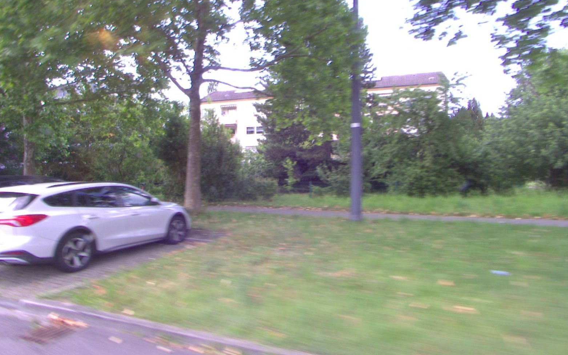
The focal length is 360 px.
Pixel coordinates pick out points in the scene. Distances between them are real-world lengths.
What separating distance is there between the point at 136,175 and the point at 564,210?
24.0 metres

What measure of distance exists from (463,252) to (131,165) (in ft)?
78.9

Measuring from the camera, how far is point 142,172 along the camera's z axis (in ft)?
71.1

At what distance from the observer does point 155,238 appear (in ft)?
25.2

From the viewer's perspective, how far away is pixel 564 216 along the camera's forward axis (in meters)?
12.7

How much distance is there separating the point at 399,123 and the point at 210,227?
14.0 metres

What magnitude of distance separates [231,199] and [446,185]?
12303 millimetres

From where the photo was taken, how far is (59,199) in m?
5.81

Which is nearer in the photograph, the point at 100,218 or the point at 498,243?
the point at 100,218

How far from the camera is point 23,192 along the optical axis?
547 centimetres

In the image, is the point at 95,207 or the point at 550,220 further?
the point at 550,220

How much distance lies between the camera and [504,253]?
20.9ft

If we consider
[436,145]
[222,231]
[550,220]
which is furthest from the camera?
[436,145]

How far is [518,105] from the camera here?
2426 centimetres

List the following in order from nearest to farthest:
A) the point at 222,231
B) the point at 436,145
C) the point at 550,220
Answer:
the point at 222,231 < the point at 550,220 < the point at 436,145

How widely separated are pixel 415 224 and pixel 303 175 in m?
18.8

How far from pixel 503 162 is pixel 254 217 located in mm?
14980

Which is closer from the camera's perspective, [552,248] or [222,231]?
[552,248]

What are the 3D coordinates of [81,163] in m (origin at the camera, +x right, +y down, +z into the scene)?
(-21.83, -1.47, 37.53)

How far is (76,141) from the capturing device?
116ft

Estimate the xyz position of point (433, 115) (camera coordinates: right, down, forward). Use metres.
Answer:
(8.46, -3.38, 20.74)

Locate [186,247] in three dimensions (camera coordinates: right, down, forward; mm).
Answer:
(-2244, 1546, 8029)

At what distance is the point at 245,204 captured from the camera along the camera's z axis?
17586 mm
